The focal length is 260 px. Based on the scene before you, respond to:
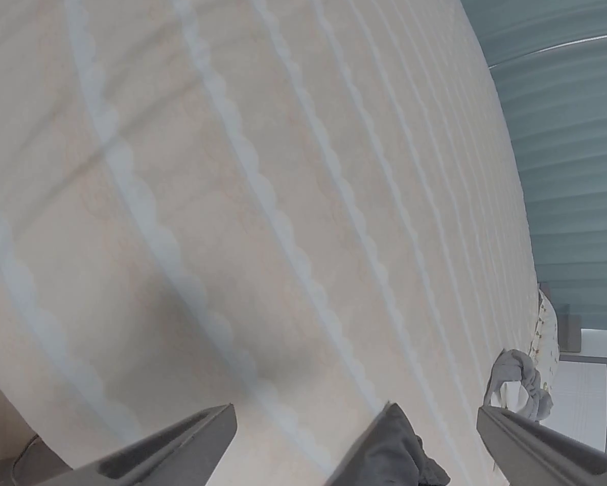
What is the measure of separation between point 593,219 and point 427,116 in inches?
57.32

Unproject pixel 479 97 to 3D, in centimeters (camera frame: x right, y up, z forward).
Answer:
(48.6, 44.6, 63.1)

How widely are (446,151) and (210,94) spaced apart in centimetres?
37.7

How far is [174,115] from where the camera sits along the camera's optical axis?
0.16m

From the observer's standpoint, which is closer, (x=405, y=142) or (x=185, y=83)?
(x=185, y=83)

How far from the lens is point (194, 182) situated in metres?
0.16

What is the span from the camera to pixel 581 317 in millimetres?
1106

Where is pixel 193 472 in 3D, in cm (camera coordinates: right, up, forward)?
(-3.5, -6.3, 5.8)

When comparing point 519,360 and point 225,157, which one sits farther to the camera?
point 519,360

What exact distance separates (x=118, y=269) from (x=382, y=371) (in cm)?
24.0

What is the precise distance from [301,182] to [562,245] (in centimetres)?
173.2

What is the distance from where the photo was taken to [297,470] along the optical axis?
0.17m

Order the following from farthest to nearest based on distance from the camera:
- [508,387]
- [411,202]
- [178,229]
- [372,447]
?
[508,387] > [411,202] > [372,447] > [178,229]

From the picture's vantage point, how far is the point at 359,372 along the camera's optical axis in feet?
0.73

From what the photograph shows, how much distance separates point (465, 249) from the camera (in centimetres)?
40.2

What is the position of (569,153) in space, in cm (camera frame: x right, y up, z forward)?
(132.0, 52.9, 93.0)

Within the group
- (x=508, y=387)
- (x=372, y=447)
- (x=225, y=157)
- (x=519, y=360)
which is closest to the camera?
(x=225, y=157)

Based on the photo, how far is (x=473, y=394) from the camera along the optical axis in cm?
38.7

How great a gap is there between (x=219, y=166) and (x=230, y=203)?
0.03m

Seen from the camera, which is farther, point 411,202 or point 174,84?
point 411,202

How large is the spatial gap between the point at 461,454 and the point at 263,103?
0.62m

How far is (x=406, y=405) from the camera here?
25.9 centimetres

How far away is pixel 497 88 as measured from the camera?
1097mm
